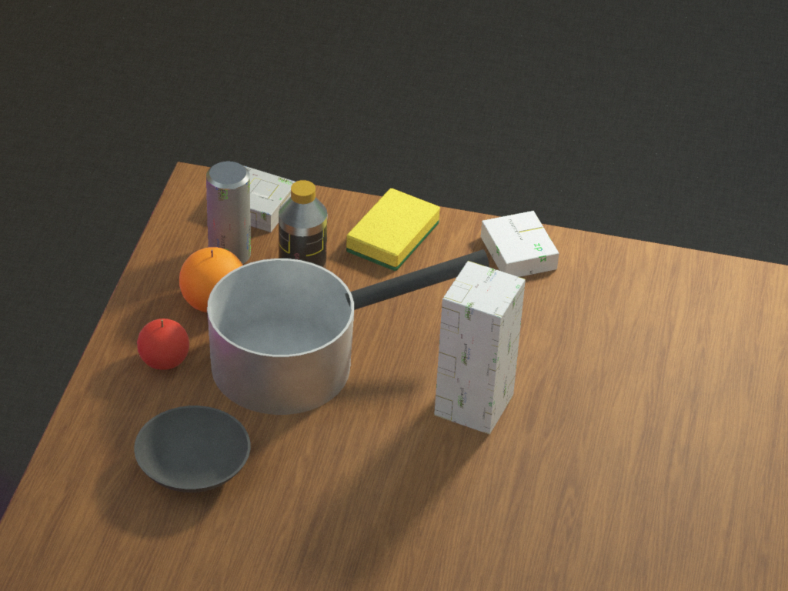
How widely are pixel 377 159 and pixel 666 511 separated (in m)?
1.649

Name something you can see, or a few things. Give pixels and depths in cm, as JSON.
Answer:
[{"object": "bowl", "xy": [191, 448], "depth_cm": 238.0}, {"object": "can", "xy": [229, 208], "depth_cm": 255.1}]

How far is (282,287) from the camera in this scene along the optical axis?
2.516m

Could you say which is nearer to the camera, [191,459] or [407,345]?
[191,459]

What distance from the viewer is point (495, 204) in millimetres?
3792

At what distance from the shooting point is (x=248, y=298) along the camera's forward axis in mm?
2512

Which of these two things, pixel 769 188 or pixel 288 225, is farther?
pixel 769 188

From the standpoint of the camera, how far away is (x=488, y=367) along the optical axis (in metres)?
2.352

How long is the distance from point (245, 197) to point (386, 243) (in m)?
0.194

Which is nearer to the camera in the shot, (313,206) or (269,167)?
(313,206)

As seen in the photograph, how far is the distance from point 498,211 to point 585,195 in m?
0.169

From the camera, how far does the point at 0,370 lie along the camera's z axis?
3424mm

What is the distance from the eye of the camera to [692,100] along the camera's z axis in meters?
4.051

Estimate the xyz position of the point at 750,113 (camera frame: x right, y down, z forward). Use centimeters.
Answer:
(68.5, -35.0, 402.6)

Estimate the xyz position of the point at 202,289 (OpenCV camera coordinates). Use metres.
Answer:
(-0.230, -0.007, 2.507)

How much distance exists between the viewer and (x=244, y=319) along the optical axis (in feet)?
8.299

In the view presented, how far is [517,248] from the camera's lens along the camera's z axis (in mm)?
2625

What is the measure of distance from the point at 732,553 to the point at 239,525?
0.541 m
